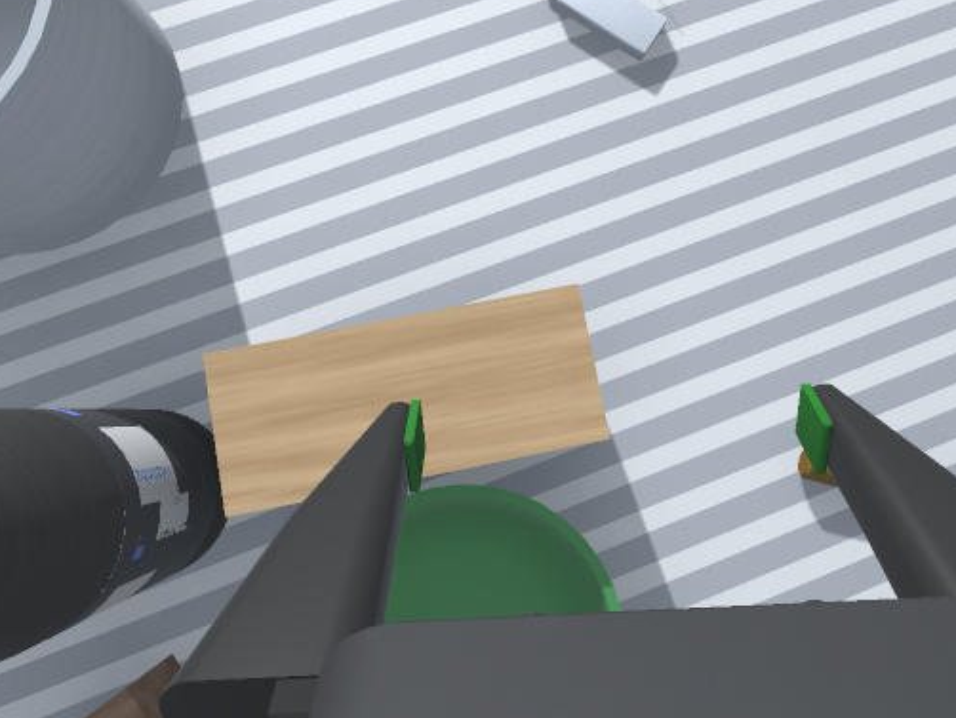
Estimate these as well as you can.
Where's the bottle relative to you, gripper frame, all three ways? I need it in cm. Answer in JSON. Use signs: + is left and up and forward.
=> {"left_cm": 10.1, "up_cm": -0.1, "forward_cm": -2.8}
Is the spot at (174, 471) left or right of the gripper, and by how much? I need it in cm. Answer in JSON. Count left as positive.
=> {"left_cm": 10.1}
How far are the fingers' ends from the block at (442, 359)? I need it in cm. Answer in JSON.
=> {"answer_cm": 5.0}
